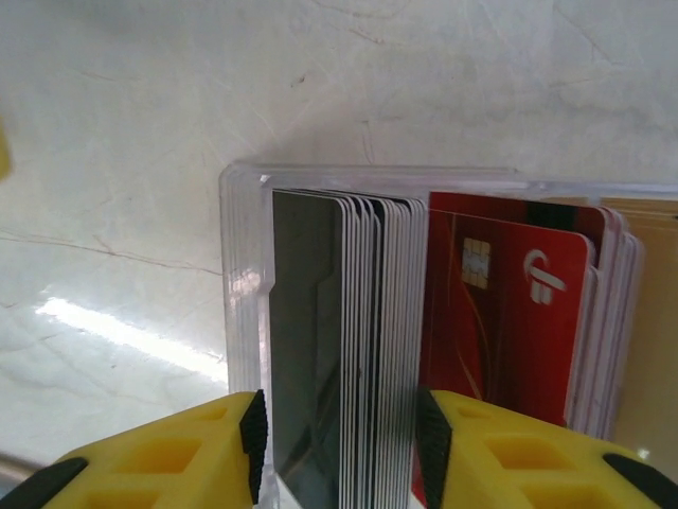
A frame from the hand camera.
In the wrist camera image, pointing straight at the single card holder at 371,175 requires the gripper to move up.
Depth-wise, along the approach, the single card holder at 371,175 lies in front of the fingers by 0.064 m.
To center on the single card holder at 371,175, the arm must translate right.
